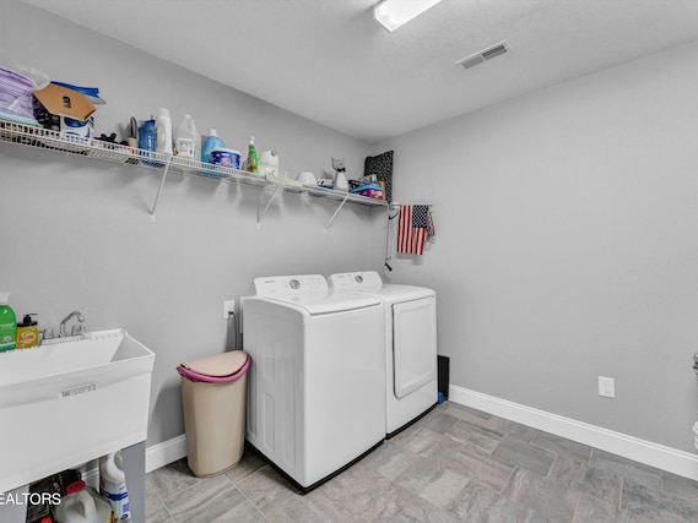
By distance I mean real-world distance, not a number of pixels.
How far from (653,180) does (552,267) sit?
0.74m

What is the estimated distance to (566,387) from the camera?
2.29 meters

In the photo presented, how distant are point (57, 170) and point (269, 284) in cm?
129

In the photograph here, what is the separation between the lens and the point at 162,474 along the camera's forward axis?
1850mm

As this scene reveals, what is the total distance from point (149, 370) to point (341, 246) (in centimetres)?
202

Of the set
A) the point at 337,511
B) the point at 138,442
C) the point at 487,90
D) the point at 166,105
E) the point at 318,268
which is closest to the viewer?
the point at 138,442

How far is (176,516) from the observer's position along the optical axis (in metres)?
1.55

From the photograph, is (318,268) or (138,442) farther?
(318,268)

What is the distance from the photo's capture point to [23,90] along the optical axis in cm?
135

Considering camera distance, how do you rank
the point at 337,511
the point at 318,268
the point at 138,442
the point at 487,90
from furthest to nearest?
the point at 318,268 > the point at 487,90 > the point at 337,511 > the point at 138,442

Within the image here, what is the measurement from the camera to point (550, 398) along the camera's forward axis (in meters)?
2.35

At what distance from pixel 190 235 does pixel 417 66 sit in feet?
5.97

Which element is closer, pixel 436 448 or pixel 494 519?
pixel 494 519

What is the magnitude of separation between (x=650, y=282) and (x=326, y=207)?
7.63 feet

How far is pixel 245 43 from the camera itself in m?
1.84

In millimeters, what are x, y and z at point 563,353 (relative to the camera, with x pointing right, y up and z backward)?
(1505, -646, -2299)

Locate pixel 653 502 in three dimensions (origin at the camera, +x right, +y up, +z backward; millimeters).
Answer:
(1555, -1237, -1684)

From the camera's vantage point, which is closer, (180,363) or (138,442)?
(138,442)

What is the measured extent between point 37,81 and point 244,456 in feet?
7.39

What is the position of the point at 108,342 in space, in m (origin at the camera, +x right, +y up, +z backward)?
(-1.25, -0.42, -1.66)

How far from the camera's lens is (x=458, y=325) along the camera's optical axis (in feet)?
9.19

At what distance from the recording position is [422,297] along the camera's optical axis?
102 inches

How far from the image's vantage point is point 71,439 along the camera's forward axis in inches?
46.8
